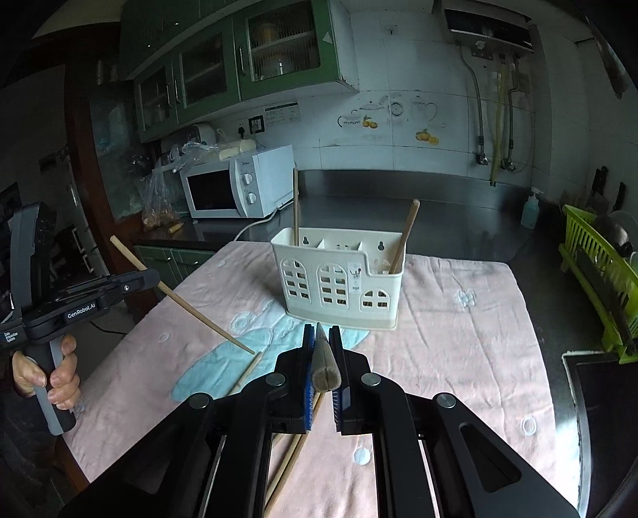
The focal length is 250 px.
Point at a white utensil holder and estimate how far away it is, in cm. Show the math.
Position in the image: (339, 287)
Edge pixels: (279, 274), (400, 282)
Span in the image = sqrt((400 - 279)^2 + (282 - 274)^2) = 121 px
Real span: about 18.6 cm
Distance = focal length * real span / span in the image = 250 * 18.6 / 121 = 38.4 cm
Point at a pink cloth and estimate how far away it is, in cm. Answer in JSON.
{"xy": [459, 319], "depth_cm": 37.0}
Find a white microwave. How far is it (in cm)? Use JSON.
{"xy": [239, 183], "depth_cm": 82.8}
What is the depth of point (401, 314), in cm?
40.4
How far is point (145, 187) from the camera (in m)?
1.021
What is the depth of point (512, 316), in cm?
34.8
